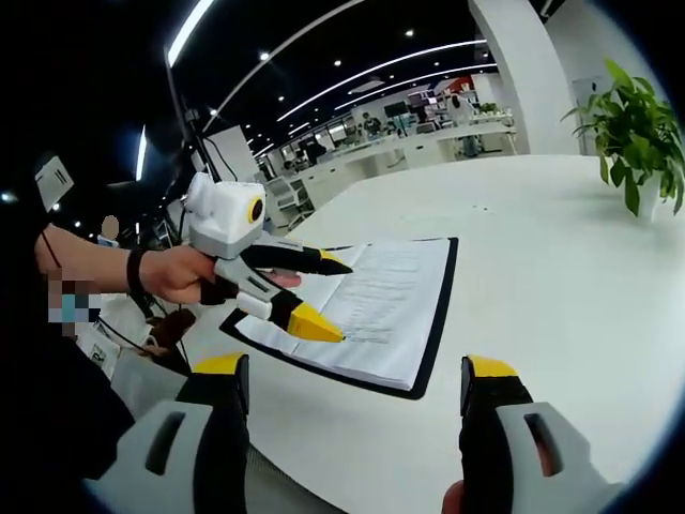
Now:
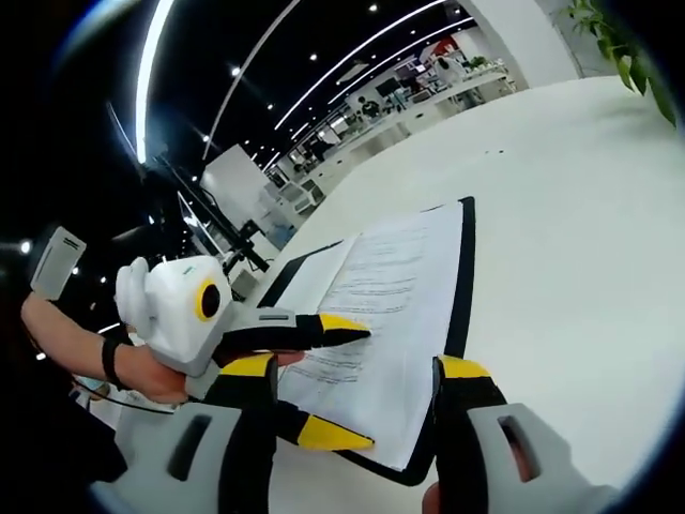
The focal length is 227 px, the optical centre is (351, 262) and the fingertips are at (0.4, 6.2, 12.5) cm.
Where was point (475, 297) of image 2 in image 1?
[447, 320]
